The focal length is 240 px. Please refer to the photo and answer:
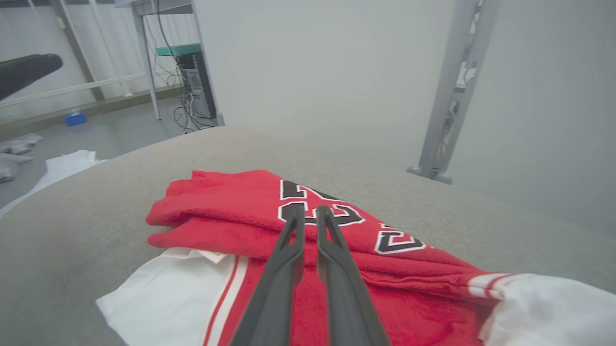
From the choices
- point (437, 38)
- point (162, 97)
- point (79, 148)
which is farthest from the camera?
point (162, 97)

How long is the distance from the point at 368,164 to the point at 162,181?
1.081 feet

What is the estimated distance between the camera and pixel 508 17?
40.7 cm

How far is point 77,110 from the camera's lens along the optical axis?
79.38 inches

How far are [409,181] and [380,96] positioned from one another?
360mm

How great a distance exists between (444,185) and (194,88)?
1.928m

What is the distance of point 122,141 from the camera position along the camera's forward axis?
1637 mm

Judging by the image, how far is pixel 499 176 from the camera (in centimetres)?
53.3

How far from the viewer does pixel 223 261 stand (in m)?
0.230

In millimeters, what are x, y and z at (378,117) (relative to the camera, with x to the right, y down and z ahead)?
(195, -207, 652)

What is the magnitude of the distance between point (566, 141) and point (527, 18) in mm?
238

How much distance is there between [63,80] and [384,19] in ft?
9.304

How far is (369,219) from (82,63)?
304.7 cm

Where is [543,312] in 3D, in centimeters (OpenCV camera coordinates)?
(15.2, 7.8, 14.6)

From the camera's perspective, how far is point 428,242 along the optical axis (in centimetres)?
23.9

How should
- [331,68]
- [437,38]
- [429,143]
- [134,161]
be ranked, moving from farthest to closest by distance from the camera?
[331,68], [429,143], [437,38], [134,161]

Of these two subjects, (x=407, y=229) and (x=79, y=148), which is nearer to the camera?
(x=407, y=229)

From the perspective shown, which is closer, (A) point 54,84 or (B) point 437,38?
(B) point 437,38

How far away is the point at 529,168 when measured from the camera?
0.489 metres

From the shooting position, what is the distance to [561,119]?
0.421m

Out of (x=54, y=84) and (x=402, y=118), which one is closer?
(x=402, y=118)

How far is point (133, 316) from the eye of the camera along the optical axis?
0.634 ft

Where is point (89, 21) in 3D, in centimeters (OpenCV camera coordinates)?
(-192.2, -151.3, 200.2)
